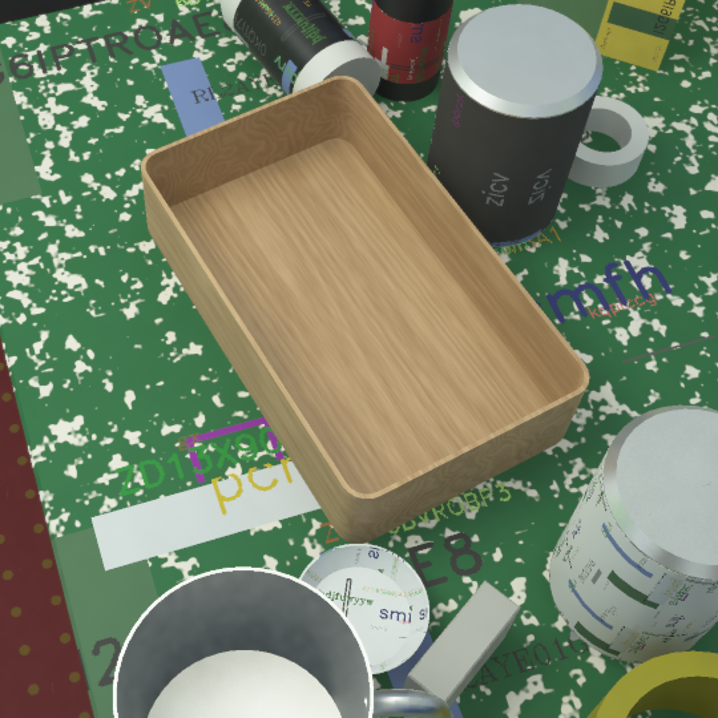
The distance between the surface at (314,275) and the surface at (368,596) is 179 millimeters.
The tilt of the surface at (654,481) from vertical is 90 degrees.
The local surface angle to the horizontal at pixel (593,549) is 90 degrees.
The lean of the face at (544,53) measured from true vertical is 90 degrees.
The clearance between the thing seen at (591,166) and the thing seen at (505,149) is 8 millimeters.
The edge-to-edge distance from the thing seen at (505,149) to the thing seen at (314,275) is 9 millimeters.
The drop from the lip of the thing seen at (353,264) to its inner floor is 48 millimeters.
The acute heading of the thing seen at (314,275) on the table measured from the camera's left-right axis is 59 degrees.
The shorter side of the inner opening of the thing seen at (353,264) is 125 millimeters.
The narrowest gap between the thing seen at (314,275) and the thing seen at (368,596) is 6 millimeters.
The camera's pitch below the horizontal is 59 degrees.
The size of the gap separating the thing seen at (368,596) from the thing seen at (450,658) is 6 millimeters.
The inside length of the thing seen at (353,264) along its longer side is 218 millimeters.
